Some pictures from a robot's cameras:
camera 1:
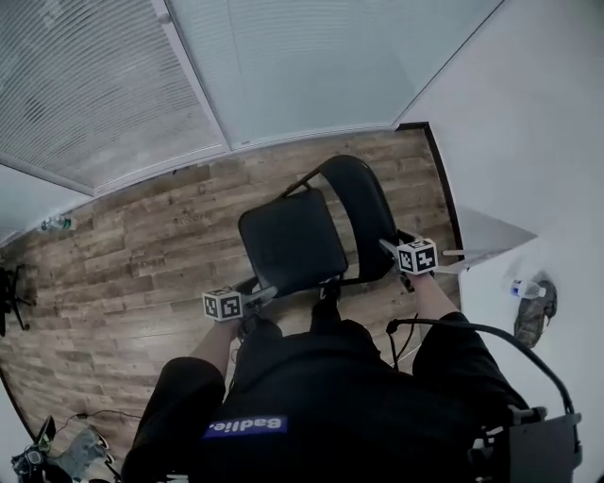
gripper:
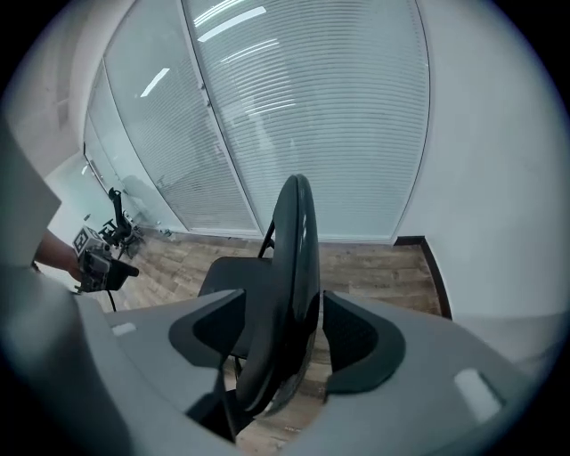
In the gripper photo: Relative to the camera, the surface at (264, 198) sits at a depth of 95.7 cm.
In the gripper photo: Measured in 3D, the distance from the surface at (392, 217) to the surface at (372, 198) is 25.7 cm.
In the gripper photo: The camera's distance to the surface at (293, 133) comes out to 61.7 cm.
